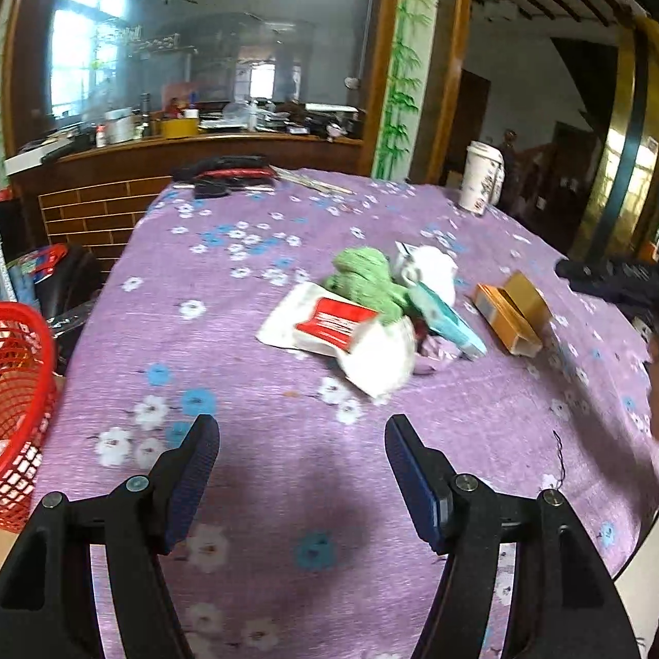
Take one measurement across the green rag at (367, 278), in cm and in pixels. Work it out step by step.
Physical size ≈ 7.8 cm
Edges: (334, 258), (410, 305)
Size in the image = √((410 - 334)² + (305 - 258)²) = 89 px
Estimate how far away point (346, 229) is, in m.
0.45
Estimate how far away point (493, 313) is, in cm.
29.7
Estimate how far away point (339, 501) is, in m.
0.16
